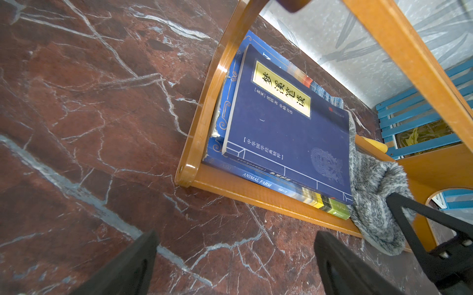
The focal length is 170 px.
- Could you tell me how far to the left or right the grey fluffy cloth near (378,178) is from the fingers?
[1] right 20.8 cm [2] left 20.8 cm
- [1]
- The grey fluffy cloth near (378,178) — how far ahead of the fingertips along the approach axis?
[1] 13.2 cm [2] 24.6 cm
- [1]
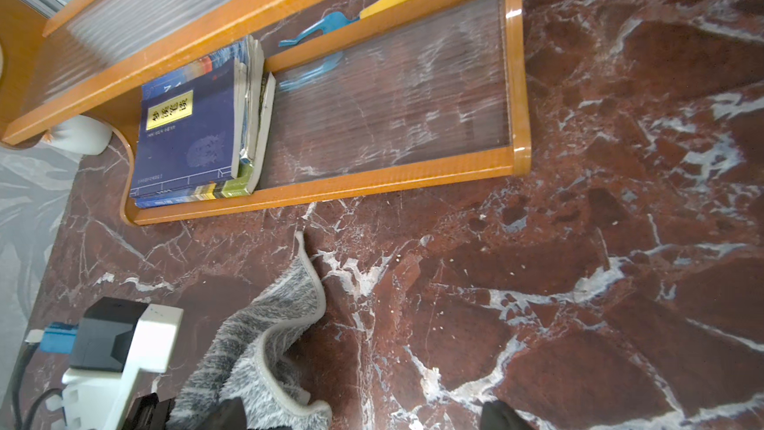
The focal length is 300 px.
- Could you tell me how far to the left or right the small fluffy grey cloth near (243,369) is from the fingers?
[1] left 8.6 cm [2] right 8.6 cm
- [1]
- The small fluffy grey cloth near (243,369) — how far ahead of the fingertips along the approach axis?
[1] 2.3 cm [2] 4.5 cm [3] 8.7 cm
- [3]
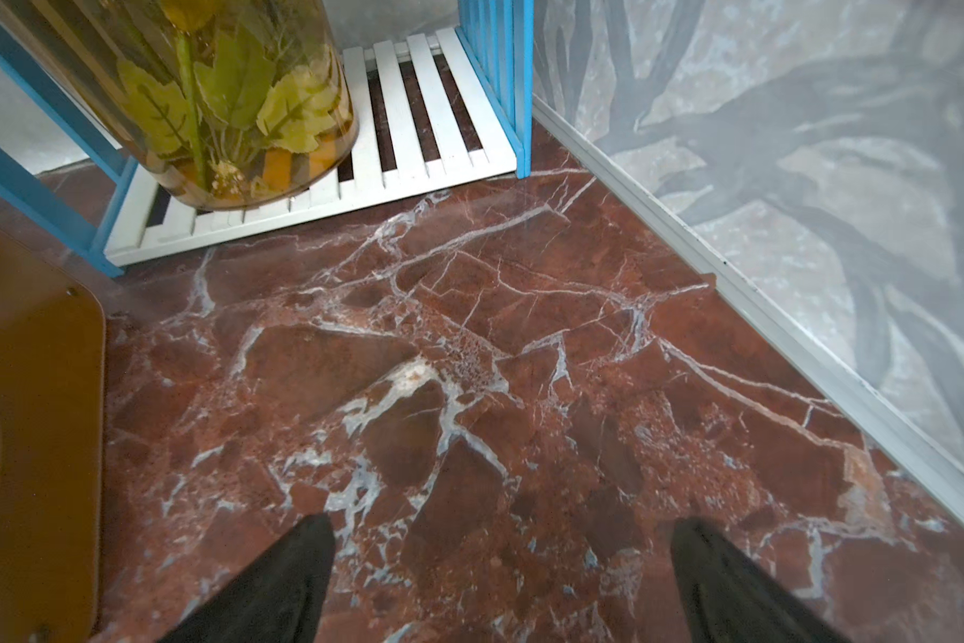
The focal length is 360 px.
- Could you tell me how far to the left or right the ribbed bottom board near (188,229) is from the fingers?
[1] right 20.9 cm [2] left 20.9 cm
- [2]
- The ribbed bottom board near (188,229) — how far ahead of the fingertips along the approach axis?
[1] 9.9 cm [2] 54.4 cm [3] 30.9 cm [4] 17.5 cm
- [4]
